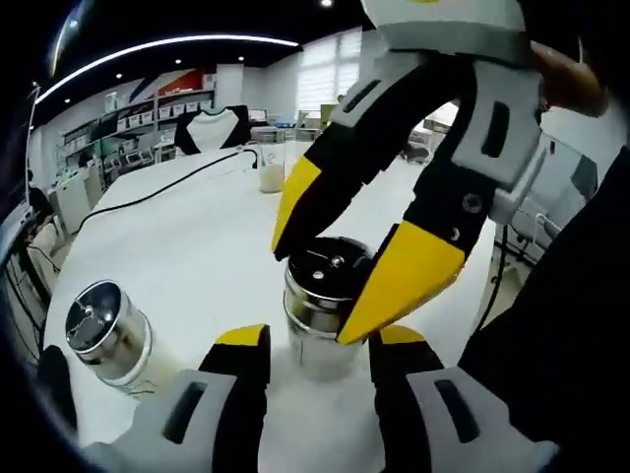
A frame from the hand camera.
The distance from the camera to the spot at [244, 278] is 8 in.
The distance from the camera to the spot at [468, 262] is 9 in.
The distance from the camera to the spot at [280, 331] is 6 in.
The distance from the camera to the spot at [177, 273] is 7 in.
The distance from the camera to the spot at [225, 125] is 39 in.
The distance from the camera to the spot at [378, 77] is 3 in.
